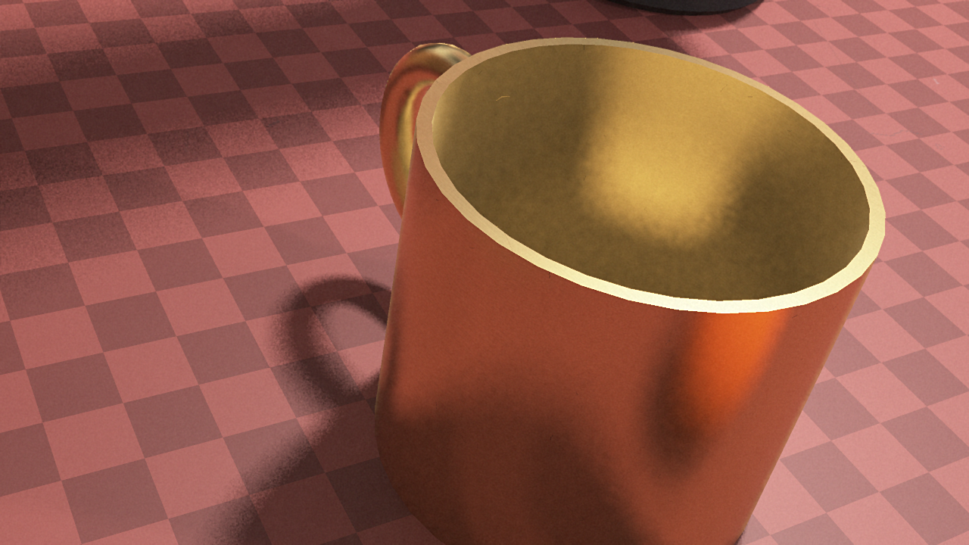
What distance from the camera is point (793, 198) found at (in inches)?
9.80

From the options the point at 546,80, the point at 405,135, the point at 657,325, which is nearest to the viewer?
the point at 657,325

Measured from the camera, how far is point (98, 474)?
23.9 cm

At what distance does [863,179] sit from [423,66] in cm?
10.1

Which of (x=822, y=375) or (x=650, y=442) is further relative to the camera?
(x=822, y=375)

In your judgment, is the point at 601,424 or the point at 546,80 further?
the point at 546,80

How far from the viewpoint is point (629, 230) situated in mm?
283

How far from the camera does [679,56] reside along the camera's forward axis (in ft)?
0.833

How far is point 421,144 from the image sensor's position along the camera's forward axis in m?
0.210

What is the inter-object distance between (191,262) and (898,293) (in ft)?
0.664

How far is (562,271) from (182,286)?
13.4 centimetres

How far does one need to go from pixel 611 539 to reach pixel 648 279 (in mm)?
86

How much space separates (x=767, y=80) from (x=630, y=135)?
0.589ft

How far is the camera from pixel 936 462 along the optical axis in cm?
28.2

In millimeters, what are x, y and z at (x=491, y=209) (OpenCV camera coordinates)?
(2, -15, 272)

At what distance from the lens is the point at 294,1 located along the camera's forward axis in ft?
1.360

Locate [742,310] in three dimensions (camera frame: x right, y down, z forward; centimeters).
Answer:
(4.2, 0.6, 18.7)

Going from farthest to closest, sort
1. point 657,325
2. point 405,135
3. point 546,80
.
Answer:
point 405,135
point 546,80
point 657,325

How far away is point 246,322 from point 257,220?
0.136 feet

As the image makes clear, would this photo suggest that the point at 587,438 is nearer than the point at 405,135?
Yes

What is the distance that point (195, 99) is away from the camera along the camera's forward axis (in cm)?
35.4

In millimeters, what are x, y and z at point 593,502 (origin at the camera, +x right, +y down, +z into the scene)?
(21, 44, 216)

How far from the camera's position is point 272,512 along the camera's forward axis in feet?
0.782
